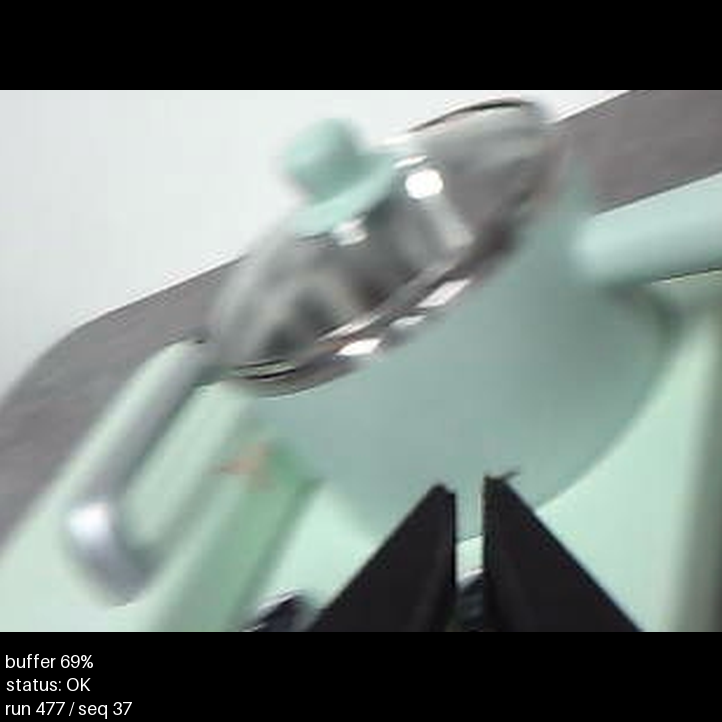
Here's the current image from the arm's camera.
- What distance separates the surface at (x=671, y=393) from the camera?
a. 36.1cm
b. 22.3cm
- a
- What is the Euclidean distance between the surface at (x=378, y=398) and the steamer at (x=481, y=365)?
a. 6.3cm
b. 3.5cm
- b
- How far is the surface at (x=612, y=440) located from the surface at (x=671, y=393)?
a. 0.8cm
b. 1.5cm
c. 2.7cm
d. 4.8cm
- c
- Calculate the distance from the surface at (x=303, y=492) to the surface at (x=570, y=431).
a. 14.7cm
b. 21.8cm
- a
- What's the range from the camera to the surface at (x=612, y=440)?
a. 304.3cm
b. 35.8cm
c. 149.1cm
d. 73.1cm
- b
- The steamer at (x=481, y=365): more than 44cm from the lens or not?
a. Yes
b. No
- b
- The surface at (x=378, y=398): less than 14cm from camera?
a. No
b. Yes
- a
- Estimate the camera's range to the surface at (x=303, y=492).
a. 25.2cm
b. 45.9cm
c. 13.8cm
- b
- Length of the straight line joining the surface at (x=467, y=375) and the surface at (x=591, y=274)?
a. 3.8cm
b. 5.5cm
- b
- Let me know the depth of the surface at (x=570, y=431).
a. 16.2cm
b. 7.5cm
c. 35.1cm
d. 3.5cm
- c
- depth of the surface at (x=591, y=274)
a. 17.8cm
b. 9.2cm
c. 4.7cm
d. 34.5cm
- d
